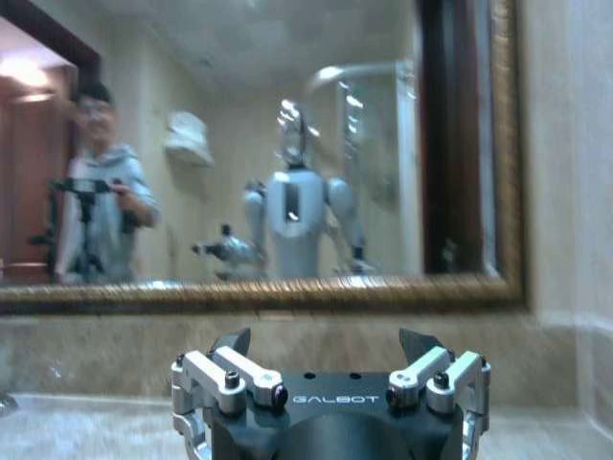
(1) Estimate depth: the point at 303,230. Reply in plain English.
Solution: The estimated depth of the point at 303,230 from the camera is 37.5 inches.
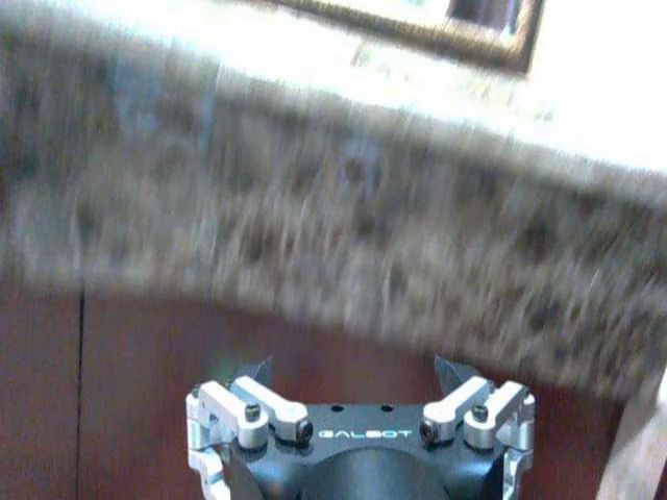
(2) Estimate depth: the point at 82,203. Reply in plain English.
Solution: The estimated depth of the point at 82,203 from the camera is 13.7 inches.
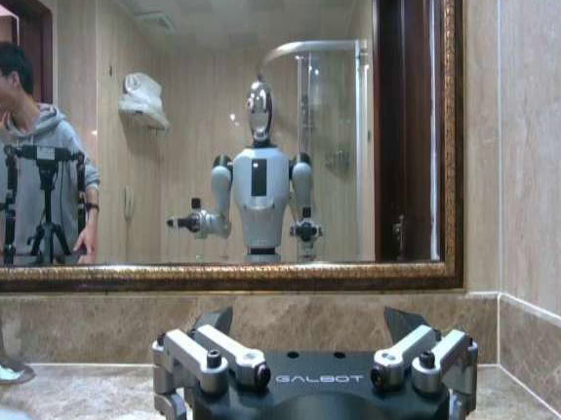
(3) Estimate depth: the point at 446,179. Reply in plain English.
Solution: The estimated depth of the point at 446,179 from the camera is 27.9 inches.
